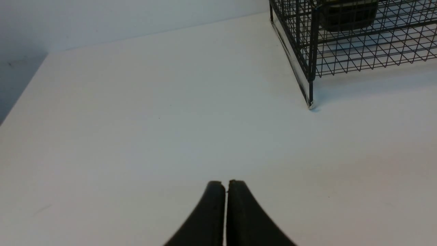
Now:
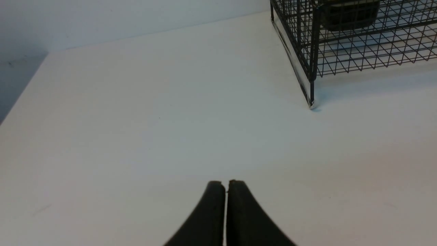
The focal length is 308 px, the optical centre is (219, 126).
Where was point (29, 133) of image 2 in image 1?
[29, 133]
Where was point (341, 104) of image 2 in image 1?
[340, 104]
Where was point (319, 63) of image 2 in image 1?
[318, 64]
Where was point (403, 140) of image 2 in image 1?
[401, 140]
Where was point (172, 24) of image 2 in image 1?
[172, 24]
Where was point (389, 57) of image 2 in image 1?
[387, 57]
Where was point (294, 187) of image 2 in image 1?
[293, 186]
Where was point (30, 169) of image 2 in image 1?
[30, 169]
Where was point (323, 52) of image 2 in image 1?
[321, 53]
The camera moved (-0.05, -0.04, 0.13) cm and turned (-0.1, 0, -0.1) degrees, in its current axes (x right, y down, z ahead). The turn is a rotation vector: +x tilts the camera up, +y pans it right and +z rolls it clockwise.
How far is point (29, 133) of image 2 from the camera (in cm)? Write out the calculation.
Same point in image 1: (29, 133)
Lens distortion: small
Without the rotation = (29, 133) rotated by (0.1, 0, 0.1) degrees = (29, 132)
Disparity in y = 132 − 133 = -1 px, too small to triangulate
Estimated depth ≈ 42.1 cm
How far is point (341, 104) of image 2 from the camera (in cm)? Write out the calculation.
Same point in image 1: (340, 104)
Lens distortion: small
Without the rotation = (340, 104) rotated by (0.1, 0, 0.1) degrees = (340, 104)
Disparity in x = 340 − 341 = -1 px, too small to triangulate
Estimated depth ≈ 37.2 cm
